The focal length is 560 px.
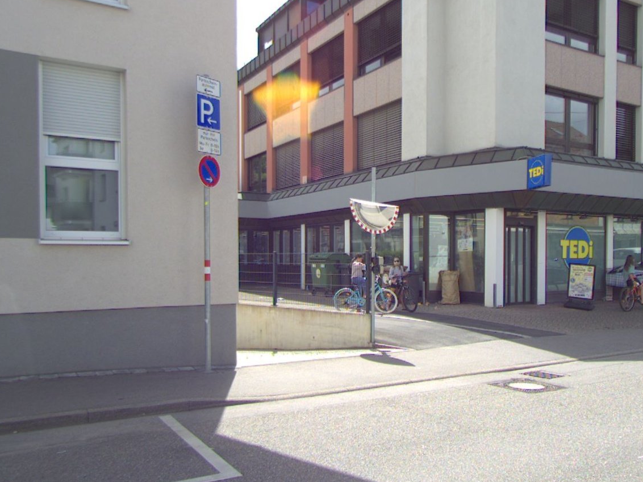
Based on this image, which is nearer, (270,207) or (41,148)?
(41,148)

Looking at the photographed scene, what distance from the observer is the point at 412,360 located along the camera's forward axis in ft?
27.0

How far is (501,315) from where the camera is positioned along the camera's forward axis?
42.2 feet

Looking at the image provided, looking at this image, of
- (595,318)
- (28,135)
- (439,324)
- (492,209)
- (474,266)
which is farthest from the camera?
(474,266)

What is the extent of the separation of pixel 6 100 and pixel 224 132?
2665mm

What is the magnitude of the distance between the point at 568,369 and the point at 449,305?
6108 mm

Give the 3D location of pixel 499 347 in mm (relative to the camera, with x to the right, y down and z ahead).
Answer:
(3020, 1731, 9435)

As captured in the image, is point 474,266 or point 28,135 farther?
point 474,266

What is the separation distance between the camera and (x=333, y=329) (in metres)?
10.6

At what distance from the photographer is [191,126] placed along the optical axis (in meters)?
7.39

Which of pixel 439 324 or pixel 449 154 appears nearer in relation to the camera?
pixel 439 324

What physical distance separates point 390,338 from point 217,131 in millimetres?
4708

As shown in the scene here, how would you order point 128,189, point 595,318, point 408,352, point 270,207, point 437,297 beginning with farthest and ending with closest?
point 270,207, point 437,297, point 595,318, point 408,352, point 128,189

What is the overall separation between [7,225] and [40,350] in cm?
148

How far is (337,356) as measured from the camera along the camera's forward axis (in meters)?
8.48

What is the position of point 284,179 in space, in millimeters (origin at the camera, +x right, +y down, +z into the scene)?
(-1554, -2504, 23990)

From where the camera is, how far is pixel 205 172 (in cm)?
753

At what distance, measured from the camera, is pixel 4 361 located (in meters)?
6.50

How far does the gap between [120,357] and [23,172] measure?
97.3 inches

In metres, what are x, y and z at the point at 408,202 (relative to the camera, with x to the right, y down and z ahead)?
(2.52, -1.08, 16.34)

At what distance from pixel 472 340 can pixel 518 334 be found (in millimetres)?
1118

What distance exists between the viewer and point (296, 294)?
721 inches

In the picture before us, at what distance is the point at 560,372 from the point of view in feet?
25.4
